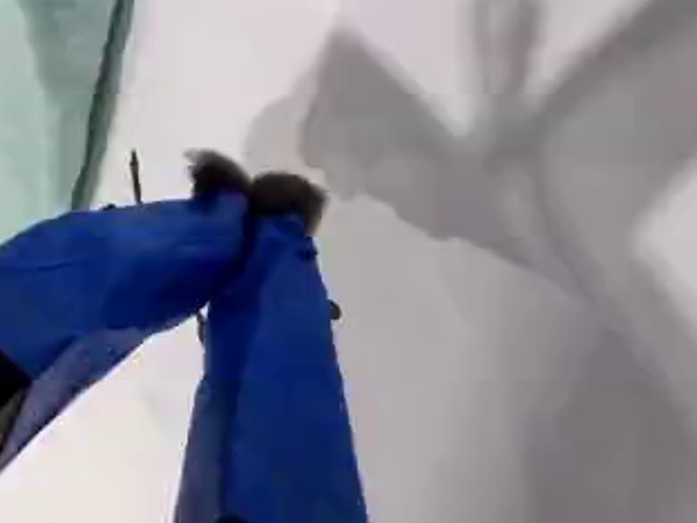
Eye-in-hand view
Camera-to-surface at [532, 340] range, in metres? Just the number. 0.170
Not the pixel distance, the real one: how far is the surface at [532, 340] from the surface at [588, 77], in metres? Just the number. 0.040
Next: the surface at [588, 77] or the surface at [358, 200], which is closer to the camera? surface at [588, 77]
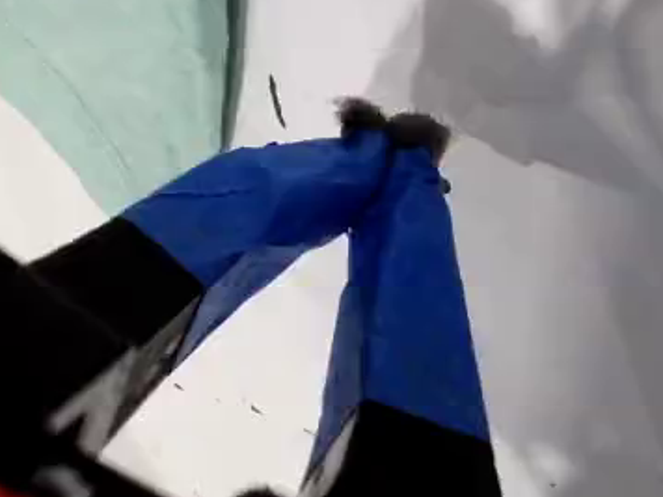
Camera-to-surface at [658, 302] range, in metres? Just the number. 0.160
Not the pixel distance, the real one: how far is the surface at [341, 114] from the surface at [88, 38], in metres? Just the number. 0.095
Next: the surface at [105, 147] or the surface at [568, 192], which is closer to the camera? surface at [568, 192]
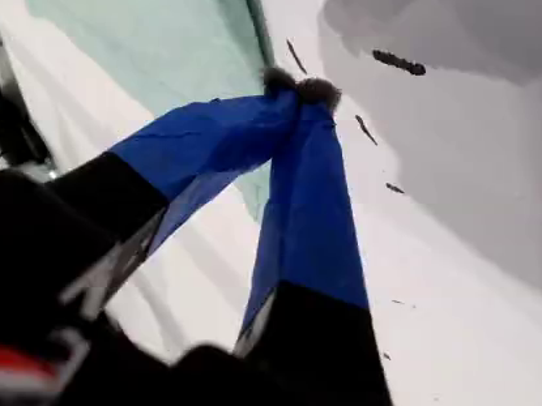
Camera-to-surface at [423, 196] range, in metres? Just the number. 0.172
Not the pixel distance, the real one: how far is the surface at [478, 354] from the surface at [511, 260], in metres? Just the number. 0.038
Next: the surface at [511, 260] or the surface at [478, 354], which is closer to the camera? surface at [511, 260]
